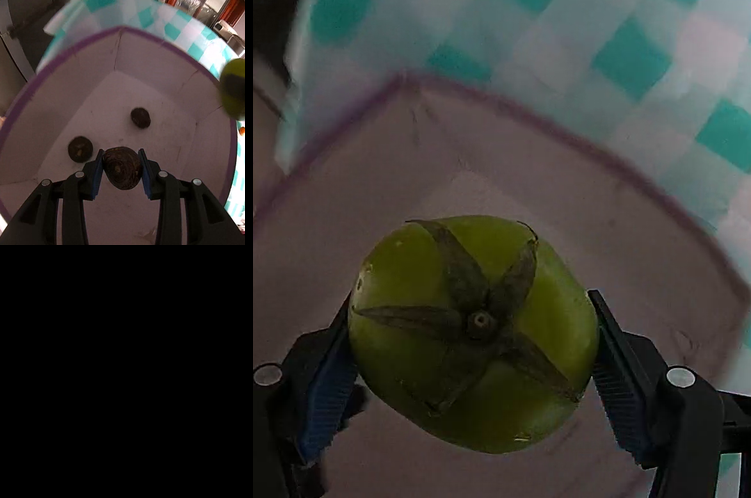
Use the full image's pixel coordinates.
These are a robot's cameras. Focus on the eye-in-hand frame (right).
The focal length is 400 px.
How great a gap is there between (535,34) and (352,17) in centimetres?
14.0

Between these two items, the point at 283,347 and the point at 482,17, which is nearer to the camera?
the point at 482,17

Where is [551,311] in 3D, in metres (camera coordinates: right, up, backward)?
(0.012, -0.014, -0.091)

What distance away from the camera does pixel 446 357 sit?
3.33 inches

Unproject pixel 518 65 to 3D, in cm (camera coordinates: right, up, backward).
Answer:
(1.4, 14.1, -28.3)

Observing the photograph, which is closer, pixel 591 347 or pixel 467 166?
pixel 591 347

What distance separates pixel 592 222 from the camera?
231 millimetres

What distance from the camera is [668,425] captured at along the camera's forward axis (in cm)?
7.1

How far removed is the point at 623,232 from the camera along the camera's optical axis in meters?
0.20

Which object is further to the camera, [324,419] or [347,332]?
[347,332]

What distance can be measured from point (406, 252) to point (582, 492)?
217 millimetres

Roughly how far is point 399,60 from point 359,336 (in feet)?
0.74

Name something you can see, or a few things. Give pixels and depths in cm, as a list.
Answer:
- green tomato-like fruit (471, 332): 8.4 cm

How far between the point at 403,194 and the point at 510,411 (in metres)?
0.25

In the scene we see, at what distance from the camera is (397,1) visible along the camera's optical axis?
0.22 metres

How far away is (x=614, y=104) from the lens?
0.31 meters

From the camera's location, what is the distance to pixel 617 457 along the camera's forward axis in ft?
0.73

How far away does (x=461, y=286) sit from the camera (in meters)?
0.09
